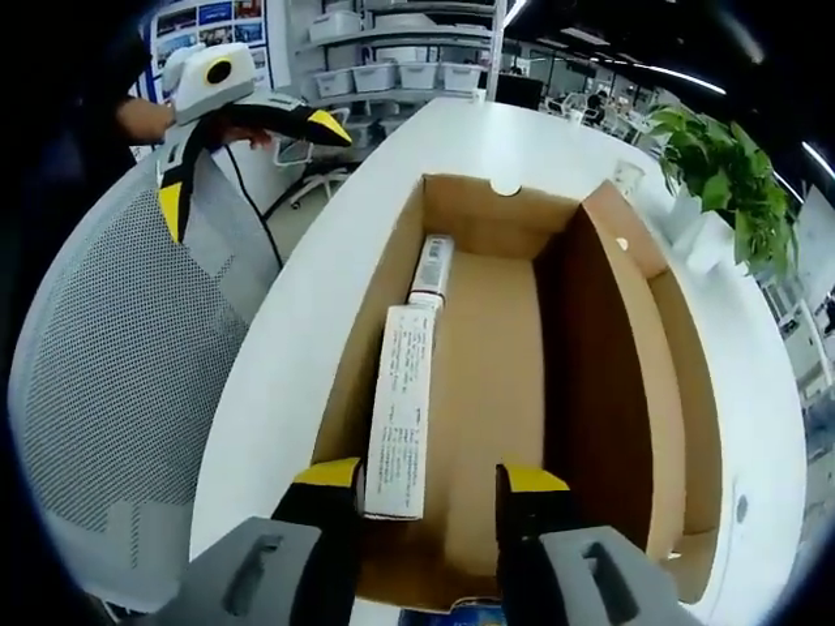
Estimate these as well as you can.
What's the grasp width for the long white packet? 0.026m
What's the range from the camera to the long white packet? 0.131m
